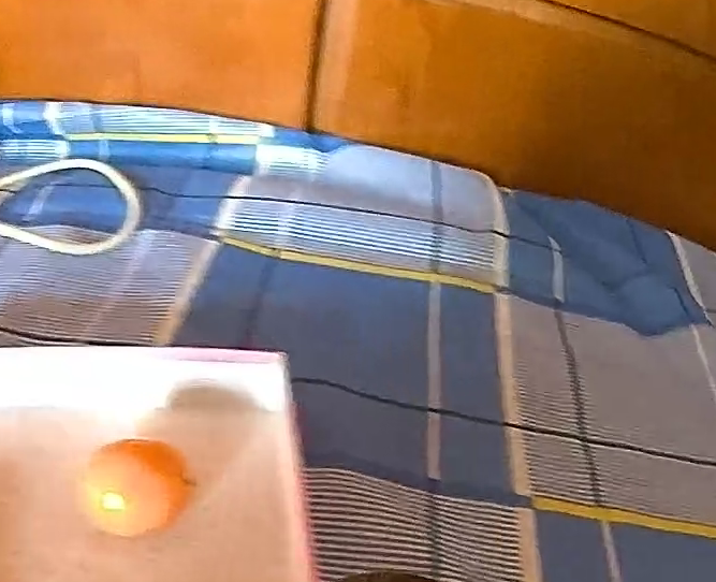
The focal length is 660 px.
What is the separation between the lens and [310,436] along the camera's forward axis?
0.272 meters

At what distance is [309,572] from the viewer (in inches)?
7.31

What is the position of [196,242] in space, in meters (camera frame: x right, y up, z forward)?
(-0.093, 0.031, 0.380)

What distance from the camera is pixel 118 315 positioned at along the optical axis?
1.044ft

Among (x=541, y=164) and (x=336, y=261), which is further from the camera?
(x=541, y=164)

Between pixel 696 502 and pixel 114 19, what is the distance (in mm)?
498

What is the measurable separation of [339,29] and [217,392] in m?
0.313

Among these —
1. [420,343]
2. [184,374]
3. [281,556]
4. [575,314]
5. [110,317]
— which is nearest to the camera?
[281,556]

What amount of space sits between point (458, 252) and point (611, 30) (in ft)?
0.730

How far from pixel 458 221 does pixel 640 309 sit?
0.130m

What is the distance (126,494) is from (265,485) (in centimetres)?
5.9

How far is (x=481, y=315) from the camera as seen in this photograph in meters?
0.369

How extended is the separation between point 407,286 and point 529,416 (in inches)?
4.33

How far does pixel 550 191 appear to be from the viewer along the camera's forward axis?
1.704ft

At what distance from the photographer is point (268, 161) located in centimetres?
49.6

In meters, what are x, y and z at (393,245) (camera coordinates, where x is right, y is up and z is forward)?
(0.021, 0.028, 0.404)

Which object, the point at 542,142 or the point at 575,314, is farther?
the point at 542,142

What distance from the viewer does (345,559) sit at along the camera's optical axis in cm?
22.3

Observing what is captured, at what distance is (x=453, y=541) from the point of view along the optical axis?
238 millimetres

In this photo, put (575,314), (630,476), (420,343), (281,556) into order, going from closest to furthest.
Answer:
(281,556)
(630,476)
(420,343)
(575,314)

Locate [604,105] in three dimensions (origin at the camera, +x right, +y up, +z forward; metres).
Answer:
(0.185, 0.153, 0.478)

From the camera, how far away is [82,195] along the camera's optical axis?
0.413 meters

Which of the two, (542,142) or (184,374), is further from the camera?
(542,142)
